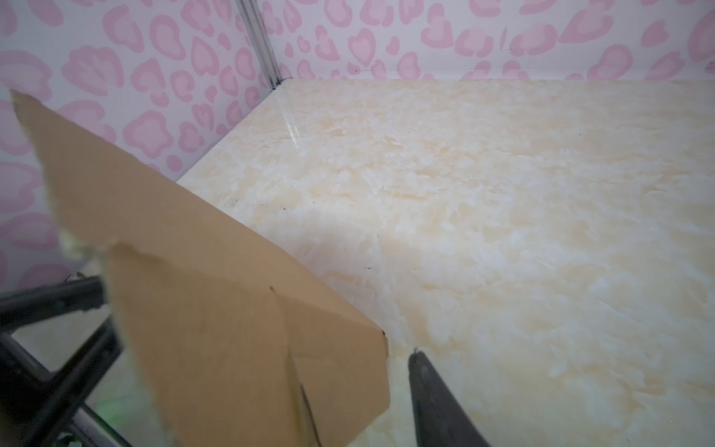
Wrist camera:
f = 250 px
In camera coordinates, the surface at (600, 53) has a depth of 18 in.
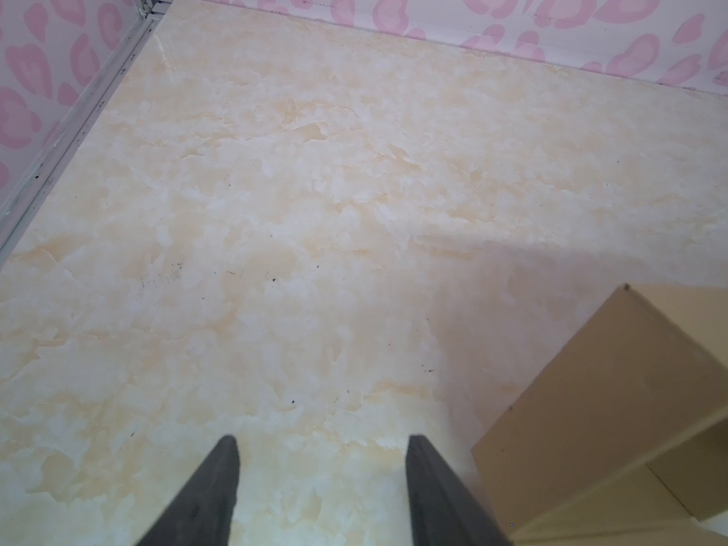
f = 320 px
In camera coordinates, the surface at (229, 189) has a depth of 14 in.
